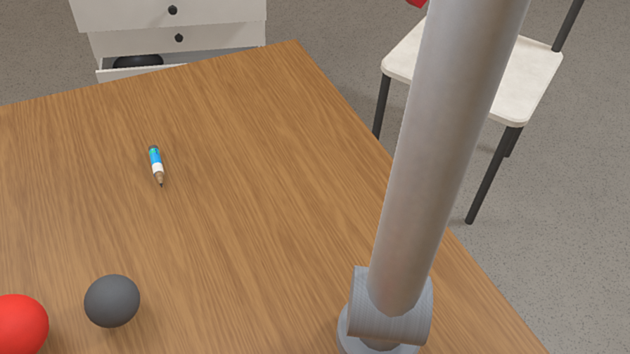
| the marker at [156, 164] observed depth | 32.7 inches. |
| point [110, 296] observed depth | 24.4 inches. |
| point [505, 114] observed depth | 53.4 inches. |
